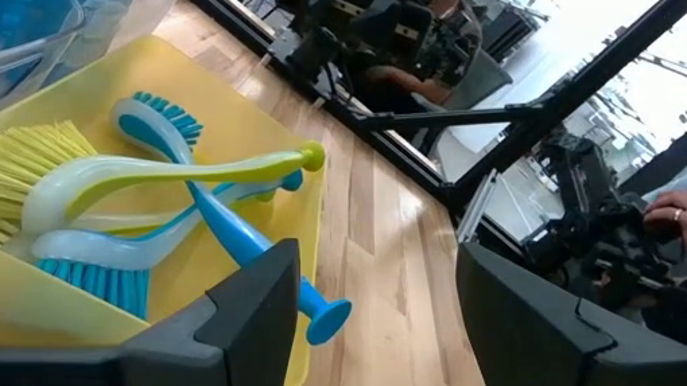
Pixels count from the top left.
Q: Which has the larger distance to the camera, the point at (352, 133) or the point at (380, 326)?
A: the point at (352, 133)
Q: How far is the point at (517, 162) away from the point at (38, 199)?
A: 73.9 centimetres
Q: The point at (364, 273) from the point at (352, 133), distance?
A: 34.6 centimetres
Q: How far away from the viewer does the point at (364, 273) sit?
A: 45.8 centimetres
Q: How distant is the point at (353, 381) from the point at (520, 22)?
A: 427.0 centimetres
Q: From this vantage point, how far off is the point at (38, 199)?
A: 19.9 centimetres
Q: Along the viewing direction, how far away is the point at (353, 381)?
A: 33.9 centimetres
